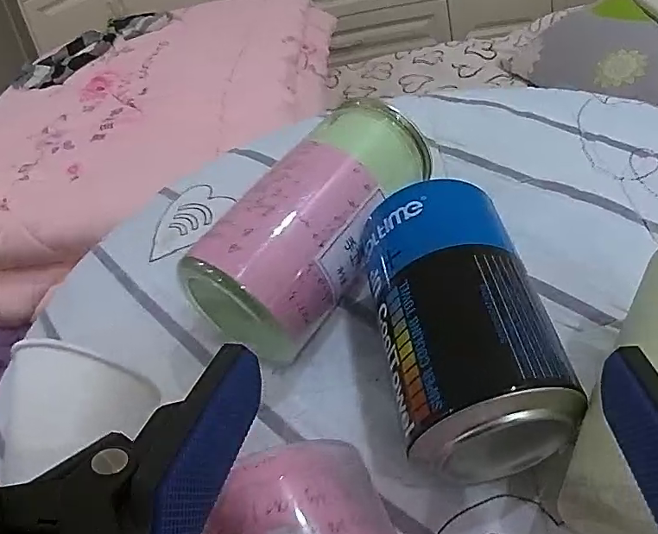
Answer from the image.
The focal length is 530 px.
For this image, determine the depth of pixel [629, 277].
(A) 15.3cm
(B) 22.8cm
(B)
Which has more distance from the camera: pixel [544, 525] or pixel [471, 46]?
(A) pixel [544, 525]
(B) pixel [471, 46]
(B)
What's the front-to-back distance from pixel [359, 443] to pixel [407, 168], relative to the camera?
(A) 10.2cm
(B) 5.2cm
(B)
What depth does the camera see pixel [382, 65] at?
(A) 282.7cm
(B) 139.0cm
(B)
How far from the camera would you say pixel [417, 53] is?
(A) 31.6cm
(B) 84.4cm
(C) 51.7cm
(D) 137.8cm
(D)
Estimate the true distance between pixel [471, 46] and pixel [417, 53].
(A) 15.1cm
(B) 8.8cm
(A)
